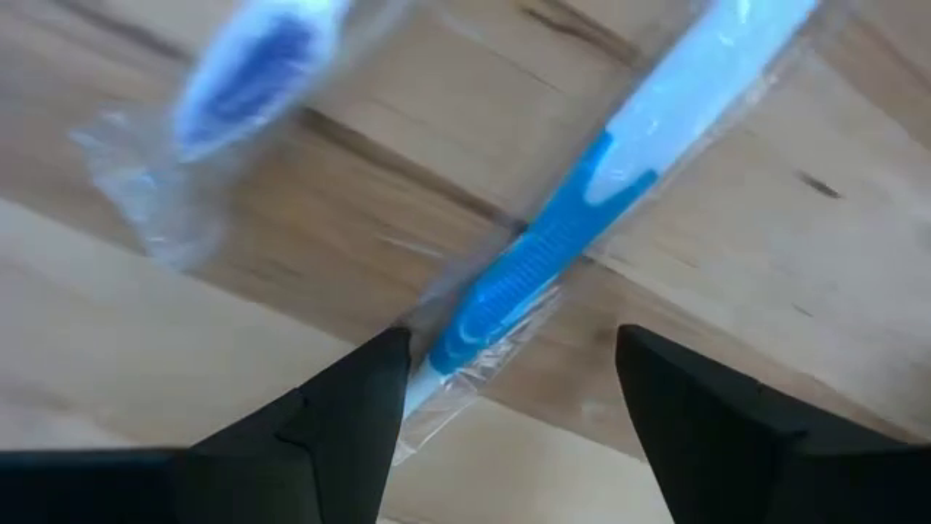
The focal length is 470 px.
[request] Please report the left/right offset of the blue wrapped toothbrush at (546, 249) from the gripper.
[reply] Right 0.3 cm
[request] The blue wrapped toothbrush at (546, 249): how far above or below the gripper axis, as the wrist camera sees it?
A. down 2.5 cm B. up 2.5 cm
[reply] B. up 2.5 cm
